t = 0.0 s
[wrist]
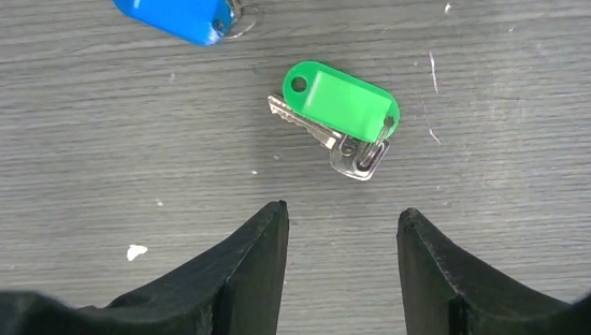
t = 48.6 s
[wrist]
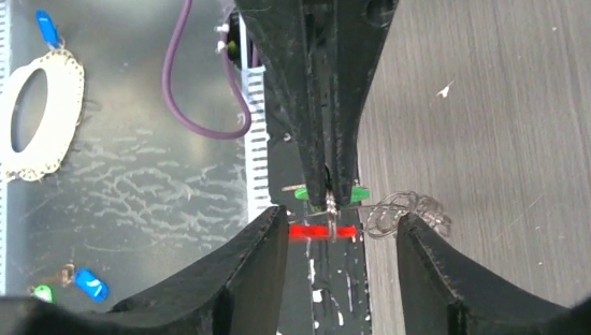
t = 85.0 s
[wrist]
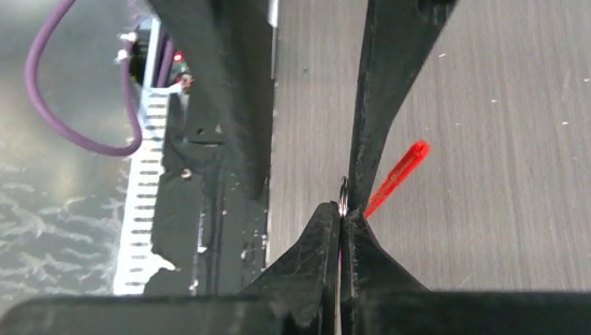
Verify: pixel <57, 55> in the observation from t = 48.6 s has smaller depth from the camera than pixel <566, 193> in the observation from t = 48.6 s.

No.

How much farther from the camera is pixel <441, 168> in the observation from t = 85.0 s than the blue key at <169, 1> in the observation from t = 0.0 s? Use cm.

24.4cm.

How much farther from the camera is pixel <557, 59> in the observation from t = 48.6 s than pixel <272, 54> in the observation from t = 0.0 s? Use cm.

25.3cm.

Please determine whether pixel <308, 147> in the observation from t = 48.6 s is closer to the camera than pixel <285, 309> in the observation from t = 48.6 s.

Yes.

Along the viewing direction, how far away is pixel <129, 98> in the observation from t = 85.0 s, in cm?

46.3cm.

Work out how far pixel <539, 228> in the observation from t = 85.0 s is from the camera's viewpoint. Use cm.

40.3cm.

